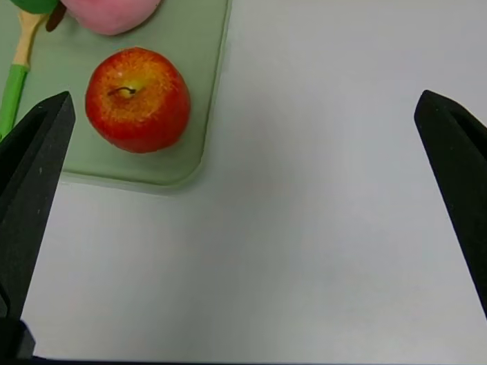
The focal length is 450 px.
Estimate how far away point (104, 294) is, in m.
0.348
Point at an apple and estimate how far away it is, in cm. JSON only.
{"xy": [138, 99], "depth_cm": 31.8}
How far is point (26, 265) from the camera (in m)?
0.094
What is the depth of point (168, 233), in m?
0.354
